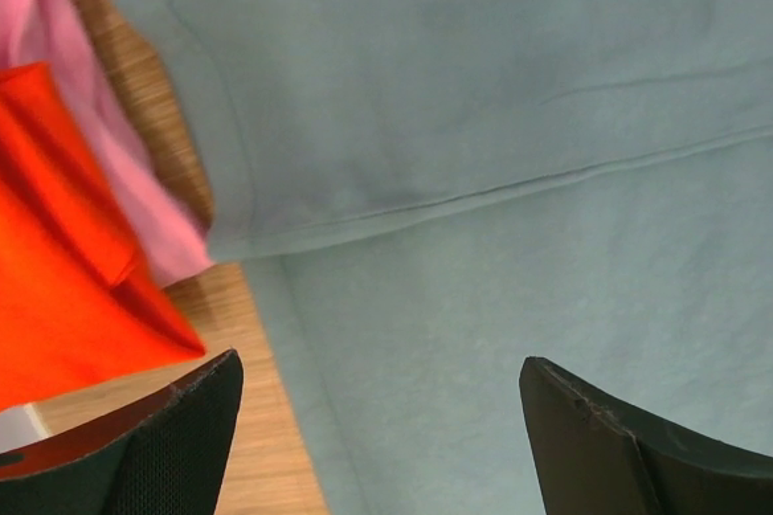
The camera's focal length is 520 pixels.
Mirror this picture across its horizontal midline: is the orange t-shirt at (70,313) now right or left of centre? left
Would a person facing the camera need to reach to their left to get the pink t-shirt at (27,21)? no
